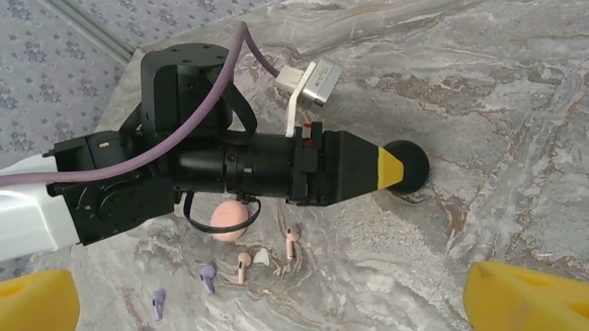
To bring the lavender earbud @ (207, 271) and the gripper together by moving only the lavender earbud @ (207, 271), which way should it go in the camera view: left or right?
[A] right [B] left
A
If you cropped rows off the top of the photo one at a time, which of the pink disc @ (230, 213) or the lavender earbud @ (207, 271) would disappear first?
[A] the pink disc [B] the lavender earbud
A
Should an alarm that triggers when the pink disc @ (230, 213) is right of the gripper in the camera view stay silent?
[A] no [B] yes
B
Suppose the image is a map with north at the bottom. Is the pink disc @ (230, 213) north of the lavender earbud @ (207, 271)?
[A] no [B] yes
A
